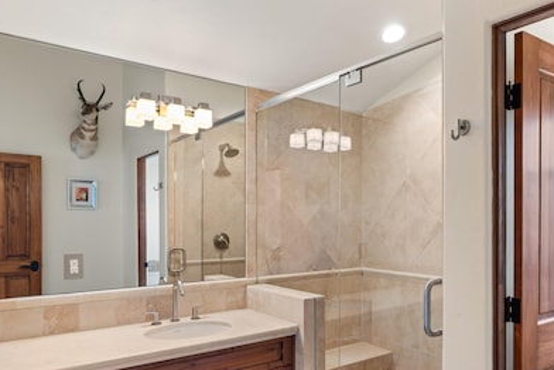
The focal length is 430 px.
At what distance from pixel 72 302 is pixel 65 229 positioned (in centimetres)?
40

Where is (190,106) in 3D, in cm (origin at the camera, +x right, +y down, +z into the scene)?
(-54, -49, 298)

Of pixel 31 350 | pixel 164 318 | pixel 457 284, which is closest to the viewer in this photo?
pixel 457 284

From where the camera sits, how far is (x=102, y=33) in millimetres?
2538

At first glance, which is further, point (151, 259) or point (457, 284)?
point (151, 259)

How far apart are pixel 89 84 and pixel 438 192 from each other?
2092 mm

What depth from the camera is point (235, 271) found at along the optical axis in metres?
3.02

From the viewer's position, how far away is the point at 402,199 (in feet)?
9.03

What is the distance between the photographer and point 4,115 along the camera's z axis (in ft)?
7.99

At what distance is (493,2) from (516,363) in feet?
4.24

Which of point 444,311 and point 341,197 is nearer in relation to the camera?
point 444,311

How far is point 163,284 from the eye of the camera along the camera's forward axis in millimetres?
2754

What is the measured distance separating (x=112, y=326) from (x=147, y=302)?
0.22m

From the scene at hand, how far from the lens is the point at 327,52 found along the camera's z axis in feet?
9.44

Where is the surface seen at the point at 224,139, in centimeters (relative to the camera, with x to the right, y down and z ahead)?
(-34, -30, 309)

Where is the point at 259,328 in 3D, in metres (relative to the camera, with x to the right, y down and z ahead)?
(-0.09, 0.82, 2.43)

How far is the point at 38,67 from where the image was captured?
8.34 feet

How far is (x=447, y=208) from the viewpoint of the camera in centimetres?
158

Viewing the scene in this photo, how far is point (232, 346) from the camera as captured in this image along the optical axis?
2.26 m

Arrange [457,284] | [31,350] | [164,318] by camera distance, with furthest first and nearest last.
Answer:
[164,318]
[31,350]
[457,284]

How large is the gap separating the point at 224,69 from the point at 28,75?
1.05 metres

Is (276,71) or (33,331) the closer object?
(33,331)

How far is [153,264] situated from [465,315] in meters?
1.92
